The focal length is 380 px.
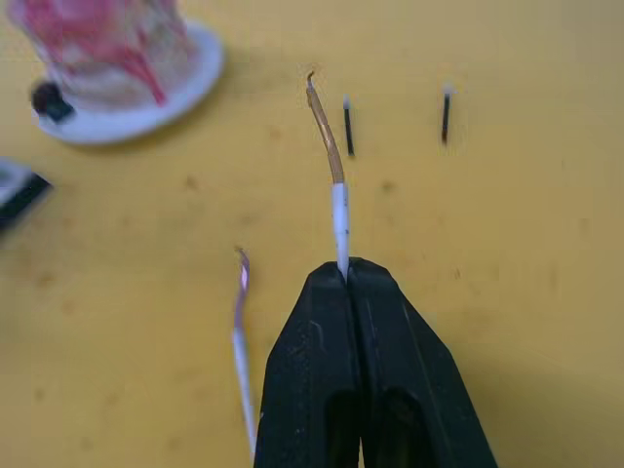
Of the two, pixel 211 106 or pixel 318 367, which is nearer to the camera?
pixel 318 367

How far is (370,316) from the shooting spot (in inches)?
2.82

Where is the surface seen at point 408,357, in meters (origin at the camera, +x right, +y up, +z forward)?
(0.017, -0.021, 0.064)

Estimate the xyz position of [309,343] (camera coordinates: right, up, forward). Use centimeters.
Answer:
(0.0, -1.9, 6.6)

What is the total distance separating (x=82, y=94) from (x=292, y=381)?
218mm

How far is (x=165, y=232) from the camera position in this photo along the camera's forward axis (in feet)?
0.63

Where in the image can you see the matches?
[348, 127]

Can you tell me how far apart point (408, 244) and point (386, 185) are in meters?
0.04

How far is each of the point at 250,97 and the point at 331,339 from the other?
0.21 metres

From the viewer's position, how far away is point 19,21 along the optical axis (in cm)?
19.2

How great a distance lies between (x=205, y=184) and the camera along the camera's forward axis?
8.12 inches

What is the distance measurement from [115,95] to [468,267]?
0.20 meters

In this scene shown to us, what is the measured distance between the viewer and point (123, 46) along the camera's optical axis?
0.626 ft

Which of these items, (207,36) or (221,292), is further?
(207,36)

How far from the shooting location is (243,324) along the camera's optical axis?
156 millimetres

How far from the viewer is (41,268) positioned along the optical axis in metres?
0.19

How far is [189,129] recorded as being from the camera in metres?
0.23

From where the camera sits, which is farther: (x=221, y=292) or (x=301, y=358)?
(x=221, y=292)
